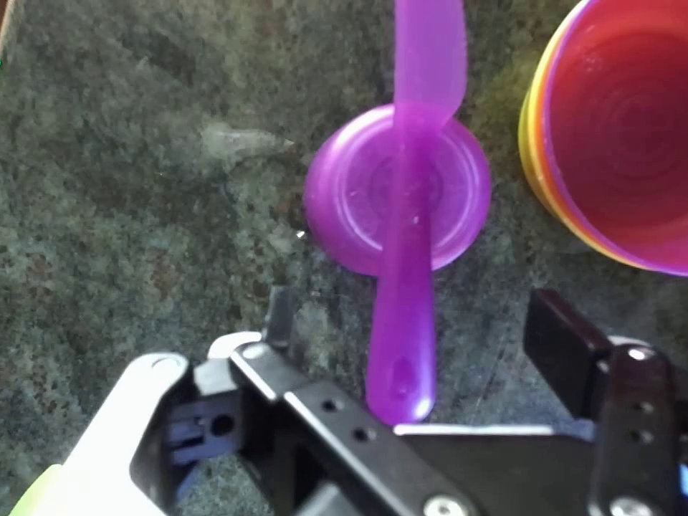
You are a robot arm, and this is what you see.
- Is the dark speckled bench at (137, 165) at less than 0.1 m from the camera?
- no
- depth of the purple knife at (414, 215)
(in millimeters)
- 164 mm
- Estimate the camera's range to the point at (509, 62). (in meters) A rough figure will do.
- 0.25 m
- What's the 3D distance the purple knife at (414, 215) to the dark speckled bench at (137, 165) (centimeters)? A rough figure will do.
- 15 cm
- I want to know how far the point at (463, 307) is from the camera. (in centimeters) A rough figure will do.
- 26 cm
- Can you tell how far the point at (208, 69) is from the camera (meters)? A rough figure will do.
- 0.25 m
